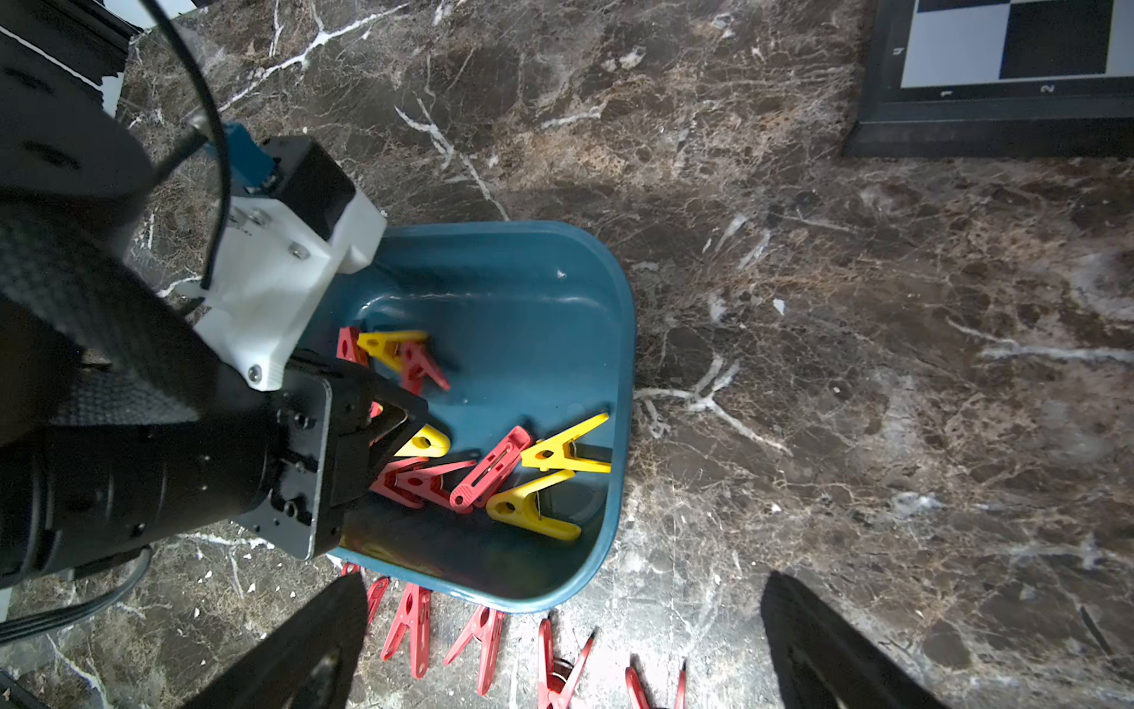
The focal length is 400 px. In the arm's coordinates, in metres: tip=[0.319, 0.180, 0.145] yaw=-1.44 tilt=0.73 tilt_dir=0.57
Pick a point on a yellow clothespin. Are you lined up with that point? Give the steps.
Yellow clothespin: pixel (510, 508)
Going straight down, the gripper lands at: (650, 509)
Error right in the picture ≈ -0.081 m
Error up in the picture ≈ -0.002 m
Picture right, in the arm's axes = (cos(yaw), sin(yaw)) = (cos(-1.44), sin(-1.44)) = (0.130, -0.991)
Picture up, in the arm's axes = (-sin(yaw), cos(yaw)) = (0.991, 0.130)
Move = error right × picture right + error up × picture up = -0.081 × (0.130, -0.991) + (-0.002) × (0.991, 0.130) = (-0.013, 0.080) m
Goal = tip + move = (0.319, 0.180) + (-0.013, 0.080) = (0.306, 0.260) m
Distance to move = √((-0.013)² + 0.080²) = 0.081 m
Lined up (within 0.02 m)? 0.081 ≥ 0.02, so no
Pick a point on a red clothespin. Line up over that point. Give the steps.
Red clothespin: pixel (486, 624)
Going straight down, the gripper lands at: (650, 509)
Error right in the picture ≈ -0.094 m
Error up in the picture ≈ -0.063 m
Picture right, in the arm's axes = (cos(yaw), sin(yaw)) = (cos(-1.44), sin(-1.44)) = (0.130, -0.991)
Picture up, in the arm's axes = (-sin(yaw), cos(yaw)) = (0.991, 0.130)
Move = error right × picture right + error up × picture up = -0.094 × (0.130, -0.991) + (-0.063) × (0.991, 0.130) = (-0.075, 0.085) m
Goal = tip + move = (0.319, 0.180) + (-0.075, 0.085) = (0.244, 0.265) m
Distance to move = √((-0.075)² + 0.085²) = 0.113 m
Lined up already (within 0.02 m)? 0.113 ≥ 0.02, so no
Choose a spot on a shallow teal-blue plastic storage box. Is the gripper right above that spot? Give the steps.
Shallow teal-blue plastic storage box: pixel (517, 299)
Going straight down, the gripper lands at: (650, 509)
Error right in the picture ≈ -0.080 m
Error up in the picture ≈ 0.118 m
Picture right, in the arm's axes = (cos(yaw), sin(yaw)) = (cos(-1.44), sin(-1.44)) = (0.130, -0.991)
Picture up, in the arm's axes = (-sin(yaw), cos(yaw)) = (0.991, 0.130)
Move = error right × picture right + error up × picture up = -0.080 × (0.130, -0.991) + 0.118 × (0.991, 0.130) = (0.107, 0.095) m
Goal = tip + move = (0.319, 0.180) + (0.107, 0.095) = (0.426, 0.275) m
Distance to move = √(0.107² + 0.095²) = 0.143 m
Lined up (within 0.02 m)? 0.143 ≥ 0.02, so no
